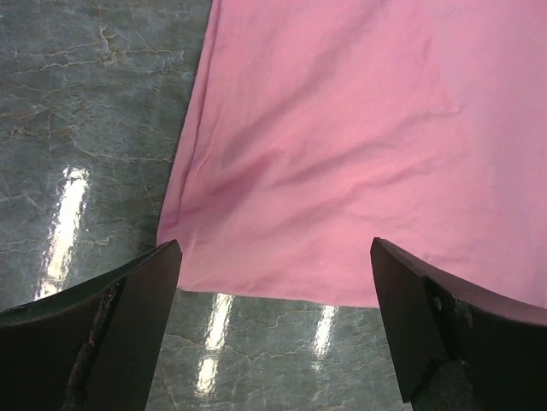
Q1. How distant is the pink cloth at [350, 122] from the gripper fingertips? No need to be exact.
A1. Approximately 0.17 meters.

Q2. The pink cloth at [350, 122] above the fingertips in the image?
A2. Yes.

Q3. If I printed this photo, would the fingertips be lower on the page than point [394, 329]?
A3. No.

